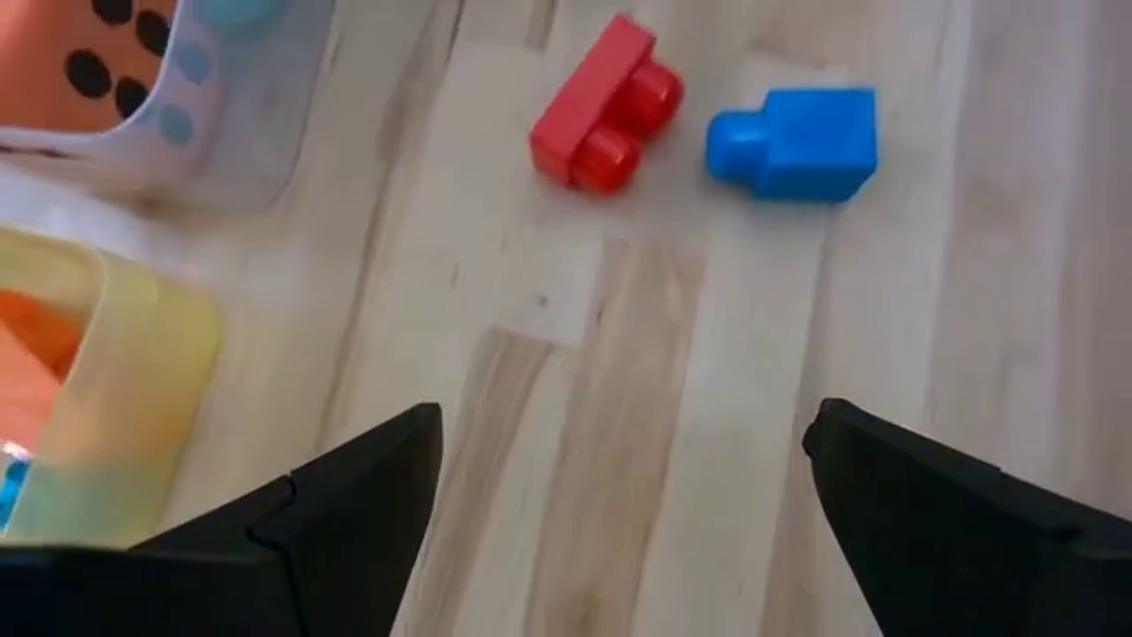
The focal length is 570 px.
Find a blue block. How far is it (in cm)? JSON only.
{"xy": [791, 149], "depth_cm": 20.5}
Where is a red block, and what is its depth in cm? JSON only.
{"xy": [614, 105], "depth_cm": 22.3}
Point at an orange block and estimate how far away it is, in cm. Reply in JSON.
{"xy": [29, 383], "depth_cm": 22.2}
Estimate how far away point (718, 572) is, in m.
0.213
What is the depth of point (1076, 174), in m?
0.223
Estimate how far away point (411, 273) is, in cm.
24.7
